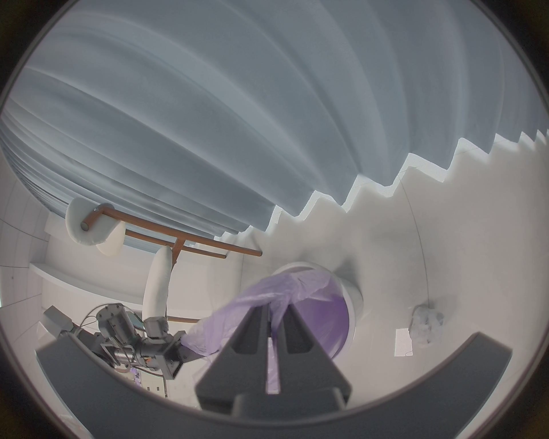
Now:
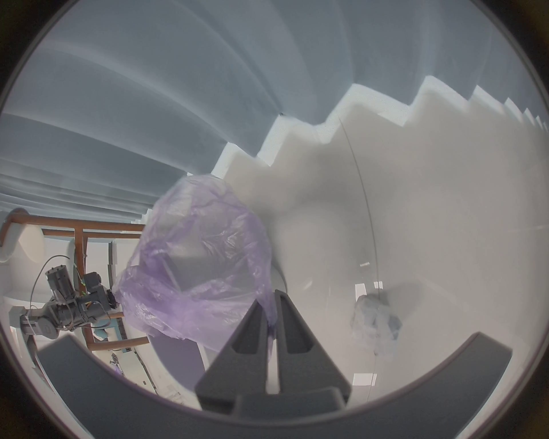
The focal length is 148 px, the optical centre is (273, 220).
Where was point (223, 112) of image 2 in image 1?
[330, 175]
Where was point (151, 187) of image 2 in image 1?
[245, 216]
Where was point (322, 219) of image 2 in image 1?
[389, 251]
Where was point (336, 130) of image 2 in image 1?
[398, 188]
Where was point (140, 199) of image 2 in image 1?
[226, 224]
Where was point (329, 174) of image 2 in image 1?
[394, 220]
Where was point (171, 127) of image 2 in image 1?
[281, 175]
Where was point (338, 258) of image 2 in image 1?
[401, 278]
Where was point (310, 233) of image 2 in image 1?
[381, 260]
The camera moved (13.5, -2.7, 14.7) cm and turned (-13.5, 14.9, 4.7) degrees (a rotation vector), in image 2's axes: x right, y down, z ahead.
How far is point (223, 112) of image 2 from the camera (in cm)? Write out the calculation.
Same point in image 1: (330, 175)
Lens distortion: too large to triangulate
Estimated depth ≈ 22.5 cm
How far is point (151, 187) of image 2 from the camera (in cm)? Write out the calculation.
Same point in image 1: (245, 216)
Lens distortion: too large to triangulate
Estimated depth ≈ 41.3 cm
